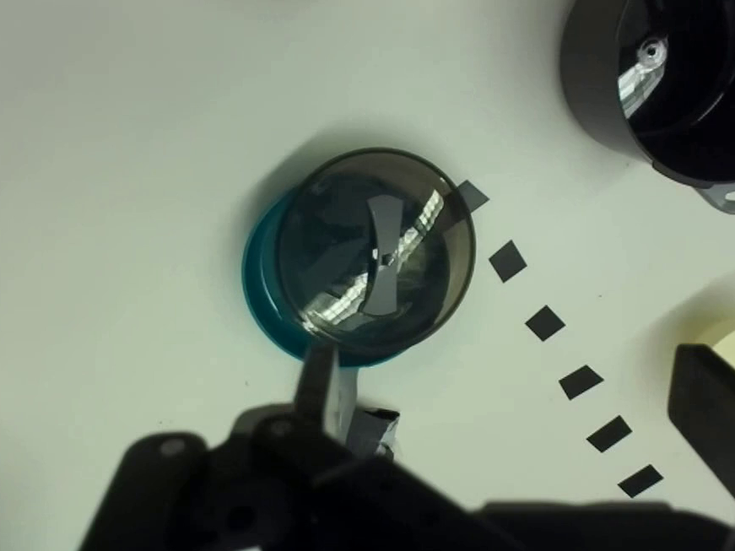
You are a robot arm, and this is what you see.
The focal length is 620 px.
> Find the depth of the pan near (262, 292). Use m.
Roughly 0.357 metres from the viewpoint.
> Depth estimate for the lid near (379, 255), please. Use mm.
I'd say 328 millimetres.
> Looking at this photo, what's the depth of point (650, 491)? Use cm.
The camera is 44.3 centimetres from point (650, 491).
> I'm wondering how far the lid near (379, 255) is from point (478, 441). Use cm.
16.7 centimetres
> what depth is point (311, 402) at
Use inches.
Depth: 5.0 inches.
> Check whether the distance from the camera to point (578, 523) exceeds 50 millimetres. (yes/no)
Yes.
